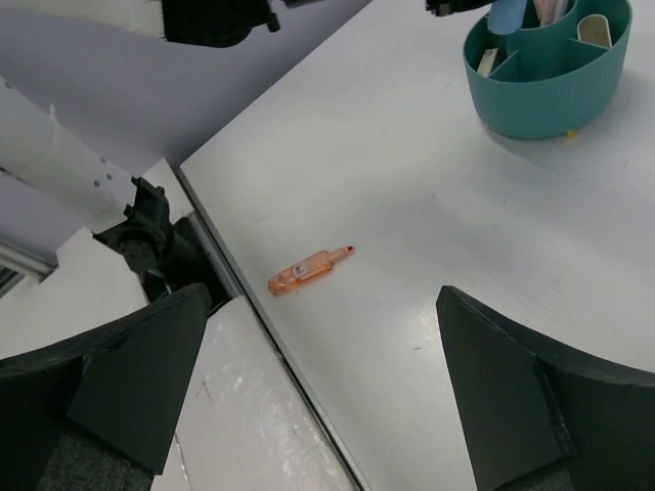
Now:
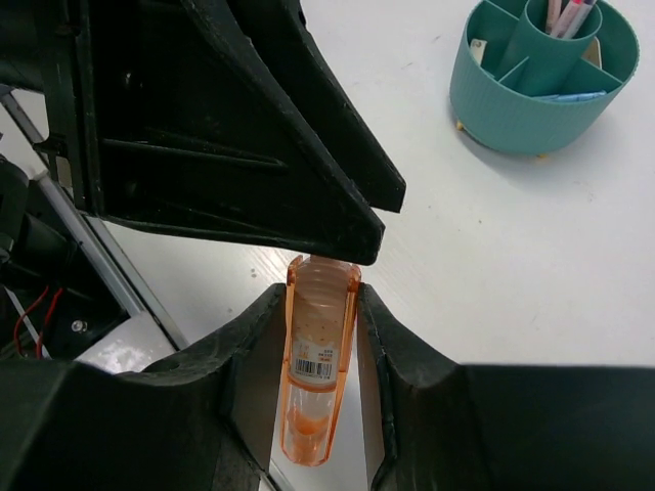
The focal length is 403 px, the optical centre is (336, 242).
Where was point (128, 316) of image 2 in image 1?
[231, 298]
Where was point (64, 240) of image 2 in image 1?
[197, 251]
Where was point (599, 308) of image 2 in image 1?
[628, 267]
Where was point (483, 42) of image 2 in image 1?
[495, 50]
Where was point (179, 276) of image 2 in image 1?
[266, 269]
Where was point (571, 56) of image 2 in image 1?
[555, 39]
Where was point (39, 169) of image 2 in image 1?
[188, 210]
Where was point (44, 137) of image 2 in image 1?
[195, 188]
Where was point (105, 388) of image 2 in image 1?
on the gripper
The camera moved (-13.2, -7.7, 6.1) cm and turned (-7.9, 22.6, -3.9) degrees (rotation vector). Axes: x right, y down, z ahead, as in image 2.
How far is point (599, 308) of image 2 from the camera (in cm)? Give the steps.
Same point in image 1: (628, 267)
Lens distortion: small
Corrected for the turn = (628, 267) rotated by (7.9, -22.6, 3.9) degrees = (431, 223)
Shift in x = 431 - 599 = -168 px
Pixels from centre = 431 - 336 = 95 px
Depth = (focal length * move right - pixels from centre * move ahead) / shift = (403 * (-13.2) - 95 * 6.1) / (-168) = (-5319.6 - 579.5) / (-168) = -5899.1 / (-168) = 35.1 cm
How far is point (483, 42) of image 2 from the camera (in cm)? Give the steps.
Same point in image 1: (495, 50)
Lens distortion: small
Corrected for the turn = (495, 50) rotated by (7.9, -22.6, 3.9) degrees = (348, 1)
Shift in x = 348 - 483 = -135 px
Pixels from centre = 348 - 336 = 12 px
Depth = (focal length * move right - pixels from centre * move ahead) / shift = (403 * (-13.2) - 12 * 6.1) / (-135) = (-5319.6 - 73.2) / (-135) = -5392.8 / (-135) = 39.9 cm
